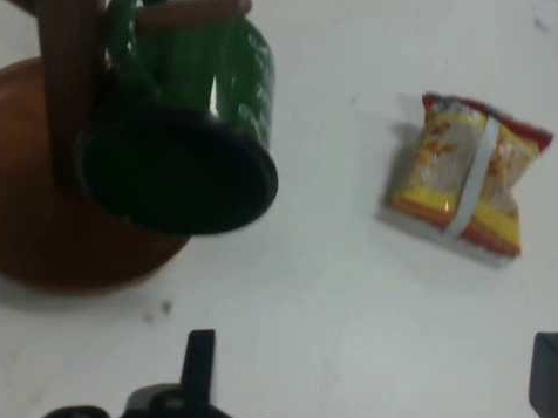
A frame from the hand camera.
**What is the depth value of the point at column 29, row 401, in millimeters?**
Roughly 353 mm.

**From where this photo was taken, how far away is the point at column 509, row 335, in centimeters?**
Approximately 43.3 cm.

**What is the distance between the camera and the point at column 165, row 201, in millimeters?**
Looks like 347 mm.

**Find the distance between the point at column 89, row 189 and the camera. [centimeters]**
Looks like 32.4 cm.

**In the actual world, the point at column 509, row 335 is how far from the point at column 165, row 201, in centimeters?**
About 22.7 cm apart.

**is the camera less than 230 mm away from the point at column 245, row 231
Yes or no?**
no

